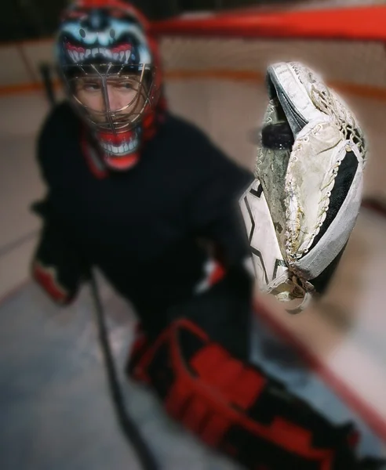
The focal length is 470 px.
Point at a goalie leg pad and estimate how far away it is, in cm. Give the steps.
Position in the image: (237, 404)
Opposite edges: (136, 345), (353, 468)
Span in pixels = √((353 - 136)² + (468 - 345)²) = 249 px
Physical span ≈ 62.8 cm
Depth = focal length · physical span / span in pixels = 470 · 62.8 / 249 = 118.5 cm
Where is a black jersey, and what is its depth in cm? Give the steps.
Position in the image: (146, 207)
Opposite edges: (39, 164), (248, 248)
Span in pixels = √((248 - 39)² + (248 - 164)²) = 225 px
Physical span ≈ 58.3 cm
Depth = focal length · physical span / span in pixels = 470 · 58.3 / 225 = 121.8 cm
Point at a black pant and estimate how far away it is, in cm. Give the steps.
Position in the image: (212, 313)
Opposite edges: (140, 317), (251, 311)
Span in pixels = √((251 - 140)² + (317 - 311)²) = 111 px
Physical span ≈ 33.1 cm
Depth = focal length · physical span / span in pixels = 470 · 33.1 / 111 = 140.2 cm
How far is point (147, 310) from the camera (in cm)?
146.7
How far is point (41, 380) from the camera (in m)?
1.554
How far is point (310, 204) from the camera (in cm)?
55.3
